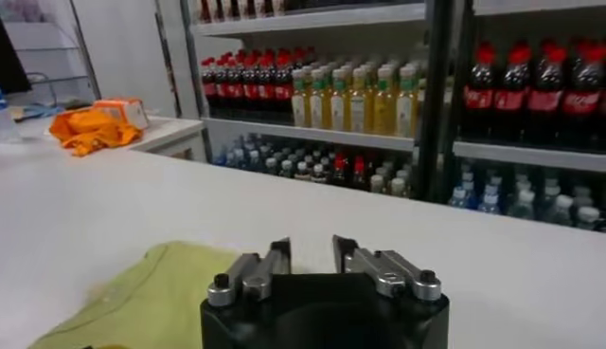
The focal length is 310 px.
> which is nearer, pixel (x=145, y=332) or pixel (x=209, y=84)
Pixel (x=145, y=332).
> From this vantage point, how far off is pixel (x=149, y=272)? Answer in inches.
14.2 in.
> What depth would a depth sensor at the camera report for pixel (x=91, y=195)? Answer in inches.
22.0 in.
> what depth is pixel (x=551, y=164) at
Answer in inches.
30.5 in.
